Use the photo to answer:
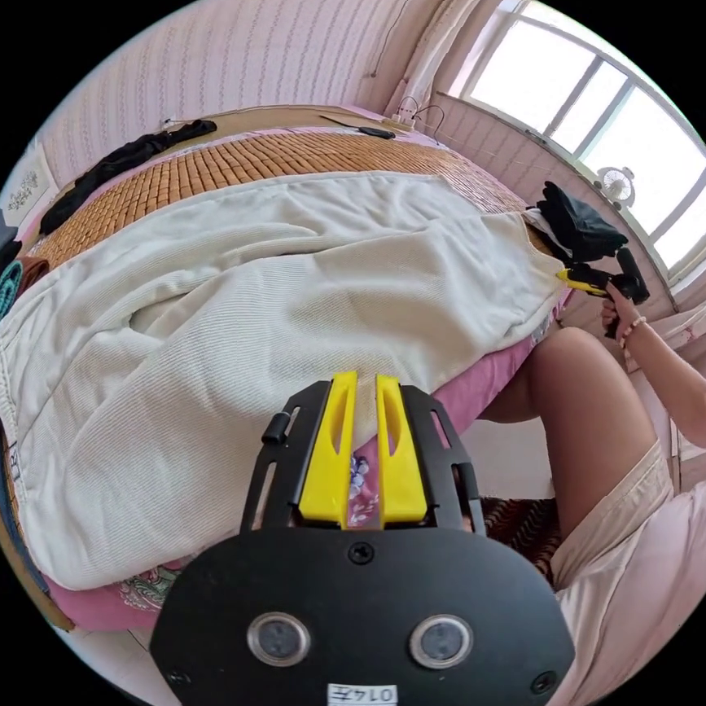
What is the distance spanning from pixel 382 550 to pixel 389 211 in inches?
19.69

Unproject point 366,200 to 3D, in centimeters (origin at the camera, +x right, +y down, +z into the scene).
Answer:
(2.2, -31.2, 41.5)

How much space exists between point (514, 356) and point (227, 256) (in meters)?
0.459

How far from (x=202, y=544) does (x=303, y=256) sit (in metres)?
0.332

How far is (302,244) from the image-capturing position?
0.302 m

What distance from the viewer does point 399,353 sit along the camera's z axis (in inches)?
9.82

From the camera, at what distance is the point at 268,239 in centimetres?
29.8

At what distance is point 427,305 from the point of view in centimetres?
28.2

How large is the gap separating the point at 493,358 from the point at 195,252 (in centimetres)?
45.3

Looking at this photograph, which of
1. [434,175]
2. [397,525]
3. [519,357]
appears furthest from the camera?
[434,175]

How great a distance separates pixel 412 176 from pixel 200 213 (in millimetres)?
573

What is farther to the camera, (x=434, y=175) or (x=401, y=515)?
(x=434, y=175)

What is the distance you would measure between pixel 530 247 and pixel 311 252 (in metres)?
0.605

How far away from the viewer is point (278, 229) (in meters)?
0.309

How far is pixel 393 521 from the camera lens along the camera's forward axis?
0.056 metres

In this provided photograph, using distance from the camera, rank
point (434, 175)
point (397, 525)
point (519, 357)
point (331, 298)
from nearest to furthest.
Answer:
point (397, 525) < point (331, 298) < point (519, 357) < point (434, 175)

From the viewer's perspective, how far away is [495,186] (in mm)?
831

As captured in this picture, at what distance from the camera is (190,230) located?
0.286m

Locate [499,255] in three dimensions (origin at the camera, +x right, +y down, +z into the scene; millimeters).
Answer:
(331, -233, 438)

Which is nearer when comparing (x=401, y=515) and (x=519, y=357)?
(x=401, y=515)

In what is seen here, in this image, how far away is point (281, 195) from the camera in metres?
0.370

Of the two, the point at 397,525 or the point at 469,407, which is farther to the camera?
the point at 469,407

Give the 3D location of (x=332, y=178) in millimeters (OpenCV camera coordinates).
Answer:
(-52, -398, 443)
